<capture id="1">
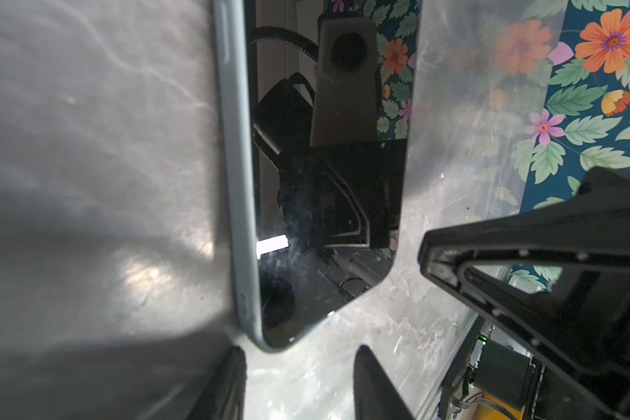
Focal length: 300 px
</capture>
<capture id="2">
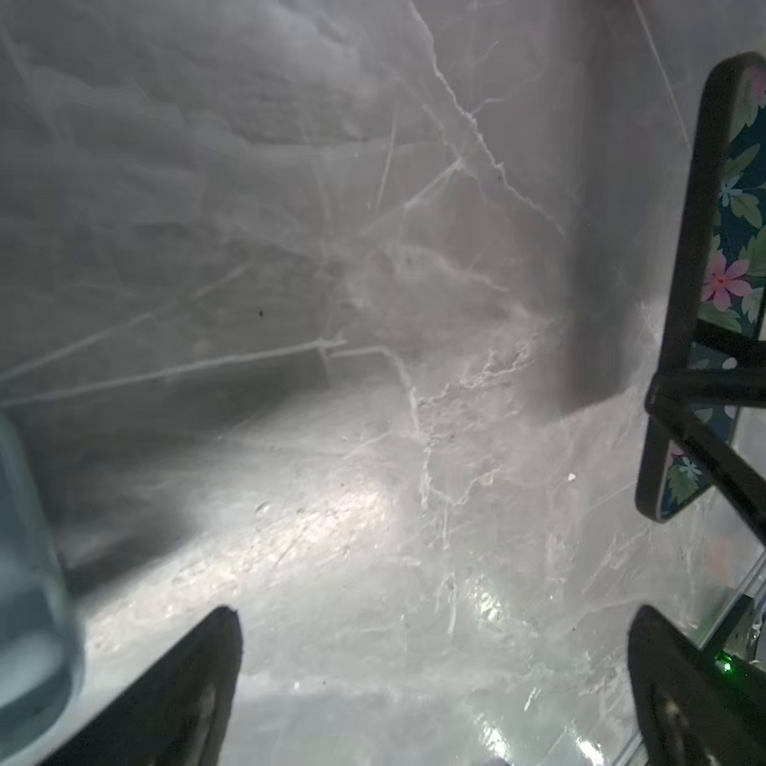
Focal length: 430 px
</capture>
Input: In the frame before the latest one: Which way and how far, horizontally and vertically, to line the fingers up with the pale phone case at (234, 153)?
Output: Left by 1.6 centimeters; up by 6.1 centimeters
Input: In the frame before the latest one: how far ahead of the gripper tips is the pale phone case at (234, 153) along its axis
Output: 1.2 centimeters
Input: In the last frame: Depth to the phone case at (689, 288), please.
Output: 15.9 centimeters
